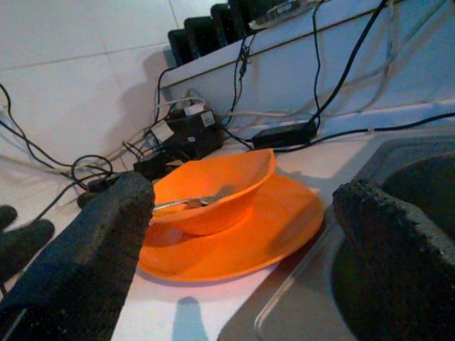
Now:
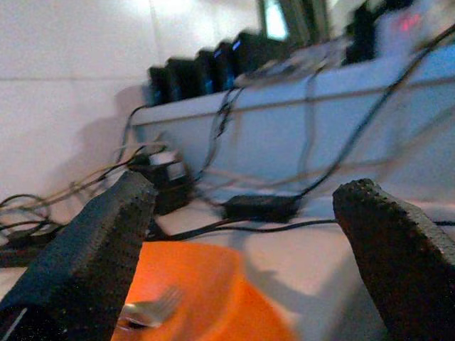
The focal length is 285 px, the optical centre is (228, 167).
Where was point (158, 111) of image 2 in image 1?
[183, 69]
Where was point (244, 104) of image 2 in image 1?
[259, 47]
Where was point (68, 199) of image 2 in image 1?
[122, 156]
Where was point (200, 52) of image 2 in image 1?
[213, 7]
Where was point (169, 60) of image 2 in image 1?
[186, 22]
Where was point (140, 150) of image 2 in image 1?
[173, 107]
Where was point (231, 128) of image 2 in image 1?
[250, 72]
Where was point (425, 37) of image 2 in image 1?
out of view
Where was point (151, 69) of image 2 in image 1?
[170, 33]
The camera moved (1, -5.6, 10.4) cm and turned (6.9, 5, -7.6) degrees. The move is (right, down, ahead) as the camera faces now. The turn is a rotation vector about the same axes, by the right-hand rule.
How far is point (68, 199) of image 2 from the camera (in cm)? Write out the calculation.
Match in image 1: (122, 156)
Lens distortion: small
With the camera's turn undone = (122, 156) rotated by (-6.9, -5, 7.6) degrees = (93, 174)
Disparity in x = 93 − 68 = 25 px
Pixels from centre = 93 − 228 = -135 px
Depth = (focal length × move right − pixels from centre × move ahead) ÷ disparity = (285 × 1 − (-135) × 10.4) ÷ 25 = (285 − (-1404)) ÷ 25 = 1689 ÷ 25 = 67.6 cm
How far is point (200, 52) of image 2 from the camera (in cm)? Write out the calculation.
Match in image 1: (213, 7)
Lens distortion: small
With the camera's turn undone = (213, 7) rotated by (-6.9, -5, 7.6) degrees = (208, 47)
Disparity in x = 208 − 200 = 8 px, too small to triangulate
Depth ≈ 65.2 cm
